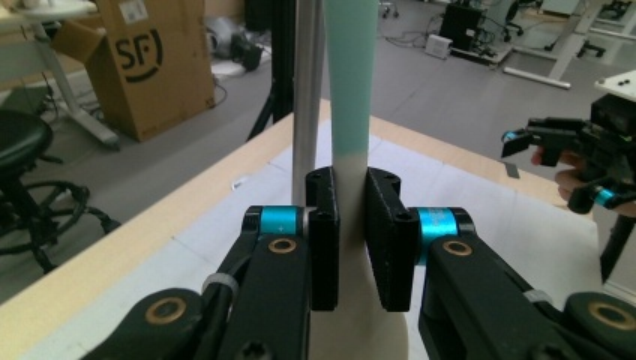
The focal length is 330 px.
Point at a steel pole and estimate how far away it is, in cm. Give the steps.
Position in the image: (305, 96)
Edges: (295, 102), (319, 103)
Apparent span = sqrt((319 - 295)**2 + (103 - 102)**2) = 24 px
Real span ~ 1.8 cm
Depth = focal length * real span / apparent span = 330 * 1.8 / 24 = 24.8 cm
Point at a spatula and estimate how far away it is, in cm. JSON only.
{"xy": [350, 83], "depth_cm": 8.5}
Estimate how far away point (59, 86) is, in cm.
161.1
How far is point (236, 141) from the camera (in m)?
1.770
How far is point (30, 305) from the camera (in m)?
0.358
